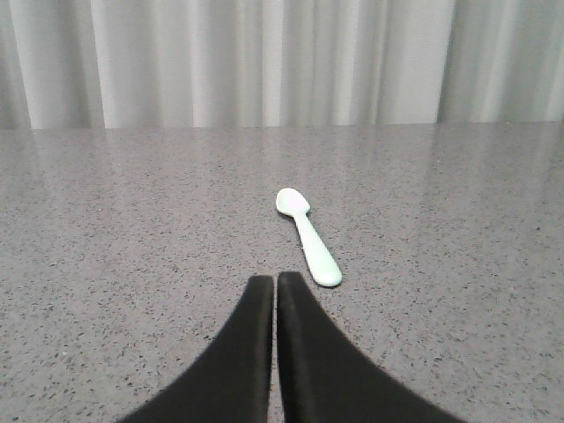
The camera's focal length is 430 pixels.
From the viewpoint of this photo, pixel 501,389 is 23.4 cm away.
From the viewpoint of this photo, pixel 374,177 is 52.0 cm away.
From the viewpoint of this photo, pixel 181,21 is 69.0 cm away.
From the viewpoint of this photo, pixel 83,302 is 29.7 cm away.
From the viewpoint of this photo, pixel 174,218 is 41.4 cm away.
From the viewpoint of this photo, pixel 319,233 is 39.0 cm away.
